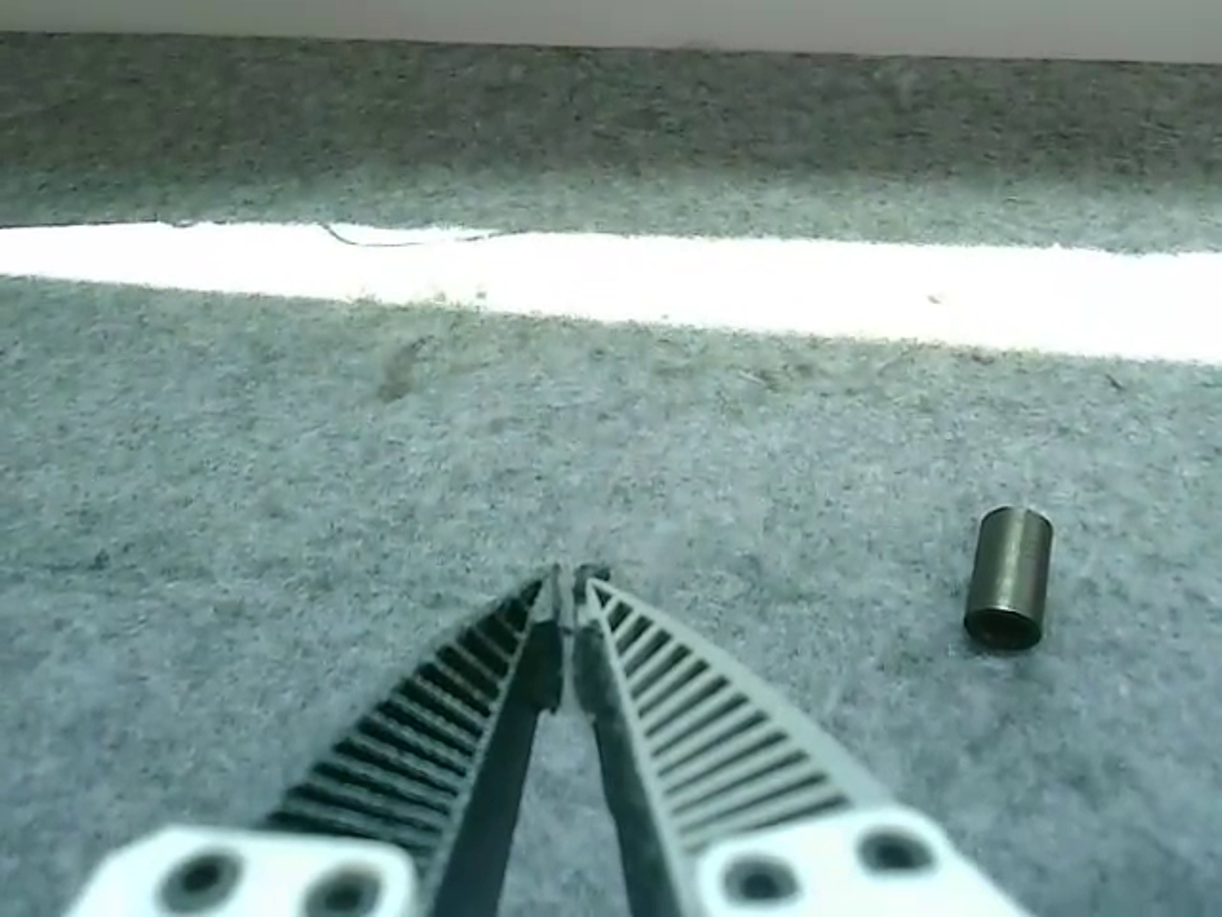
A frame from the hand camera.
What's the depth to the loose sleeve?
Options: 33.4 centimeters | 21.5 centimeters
21.5 centimeters
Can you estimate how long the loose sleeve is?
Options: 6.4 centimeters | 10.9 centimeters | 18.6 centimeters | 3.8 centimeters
3.8 centimeters
